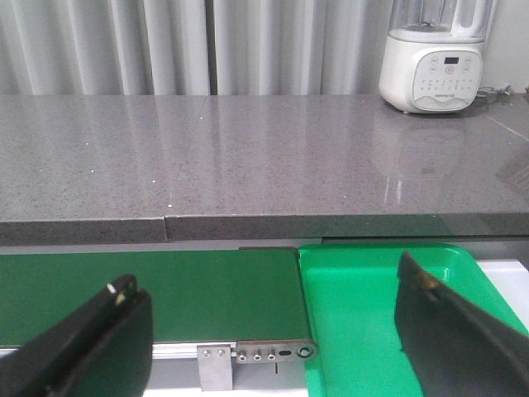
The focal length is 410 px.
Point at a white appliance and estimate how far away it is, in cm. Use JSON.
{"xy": [432, 64], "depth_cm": 89.5}
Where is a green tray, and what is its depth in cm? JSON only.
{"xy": [350, 280], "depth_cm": 59.7}
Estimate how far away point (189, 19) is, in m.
1.040
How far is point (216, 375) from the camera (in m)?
0.430
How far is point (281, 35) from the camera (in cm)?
109.4
